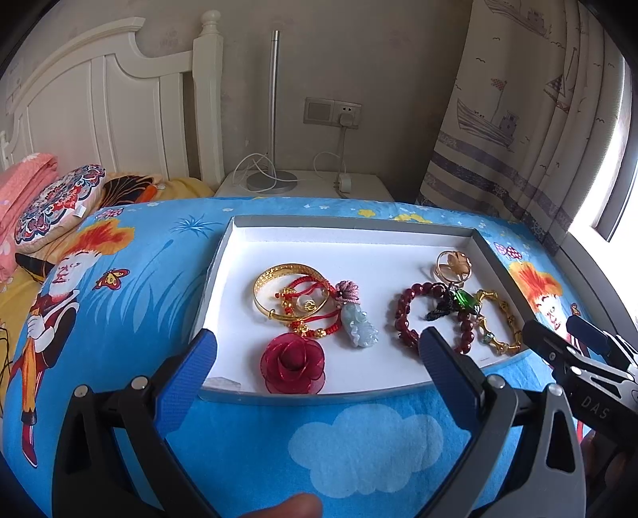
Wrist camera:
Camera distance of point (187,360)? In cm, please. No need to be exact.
approximately 8 cm

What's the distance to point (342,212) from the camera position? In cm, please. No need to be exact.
approximately 30 cm

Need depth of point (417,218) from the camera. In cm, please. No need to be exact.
approximately 32 cm

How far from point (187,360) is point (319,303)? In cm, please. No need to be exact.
approximately 13 cm

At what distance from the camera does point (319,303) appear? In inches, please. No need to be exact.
approximately 8 in

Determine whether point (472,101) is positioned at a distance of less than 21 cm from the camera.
no

